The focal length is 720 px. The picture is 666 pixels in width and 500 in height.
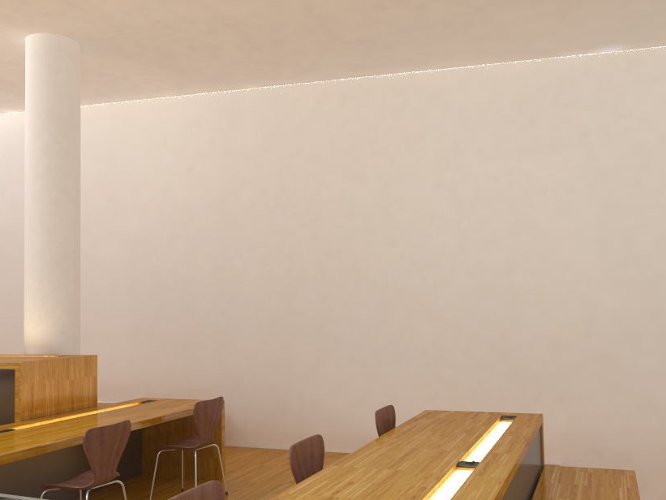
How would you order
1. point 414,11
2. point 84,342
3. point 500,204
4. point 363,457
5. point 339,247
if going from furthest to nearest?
point 84,342, point 339,247, point 500,204, point 414,11, point 363,457

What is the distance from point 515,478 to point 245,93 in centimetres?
495

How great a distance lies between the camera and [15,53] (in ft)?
20.5

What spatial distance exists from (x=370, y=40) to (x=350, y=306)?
2.31 meters

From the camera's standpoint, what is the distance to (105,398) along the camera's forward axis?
742 cm

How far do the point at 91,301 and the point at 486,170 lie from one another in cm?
428

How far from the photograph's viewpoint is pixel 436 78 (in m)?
6.42

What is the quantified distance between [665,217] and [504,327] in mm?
1526

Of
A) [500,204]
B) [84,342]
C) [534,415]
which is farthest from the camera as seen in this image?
[84,342]

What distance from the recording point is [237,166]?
23.2 ft

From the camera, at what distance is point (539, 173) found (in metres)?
6.05

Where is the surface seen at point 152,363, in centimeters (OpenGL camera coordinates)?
(-182, -115, -725)

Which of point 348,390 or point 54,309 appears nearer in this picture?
point 54,309

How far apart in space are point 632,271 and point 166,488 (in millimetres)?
3969

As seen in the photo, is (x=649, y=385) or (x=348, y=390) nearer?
(x=649, y=385)

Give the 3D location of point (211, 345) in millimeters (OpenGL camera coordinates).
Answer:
(-1194, -935, -7022)

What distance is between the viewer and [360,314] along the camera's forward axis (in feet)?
21.4

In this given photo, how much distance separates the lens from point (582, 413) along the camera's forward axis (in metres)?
5.79

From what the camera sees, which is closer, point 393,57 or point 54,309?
point 54,309

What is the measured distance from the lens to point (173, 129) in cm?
736

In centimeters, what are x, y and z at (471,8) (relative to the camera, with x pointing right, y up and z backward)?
(100, 173, -524)

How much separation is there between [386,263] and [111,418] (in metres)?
2.81

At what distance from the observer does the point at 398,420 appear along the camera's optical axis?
631 centimetres
